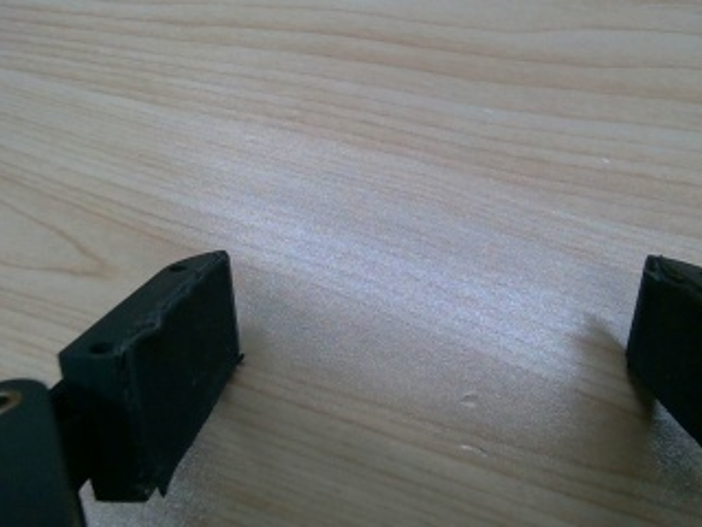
If you measured from the camera, would the spot at (170, 51) or the spot at (510, 473) be closer? -> The spot at (510, 473).
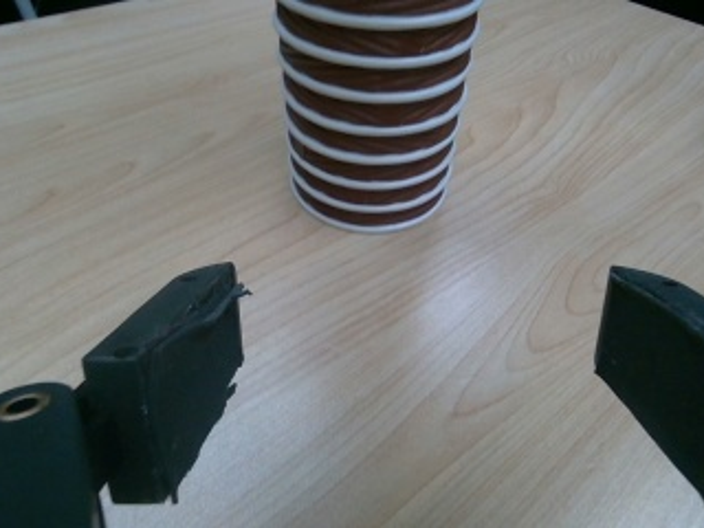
If you measured from the camera, would the spot at (502, 467) or the spot at (509, 159) be closer? -> The spot at (502, 467).
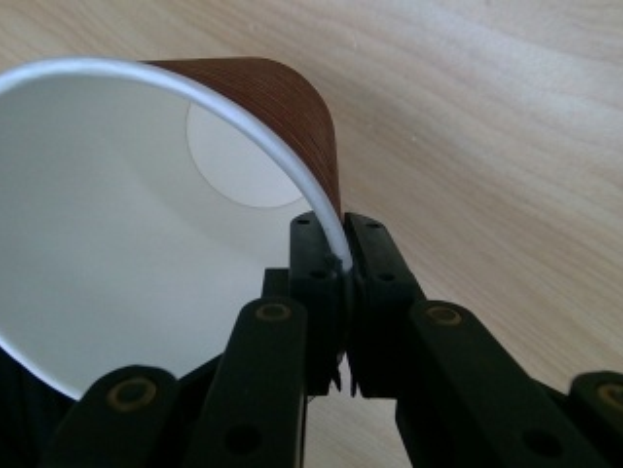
If you measured from the camera, would the spot at (328, 287) or the spot at (610, 279) be closer? -> The spot at (328, 287).
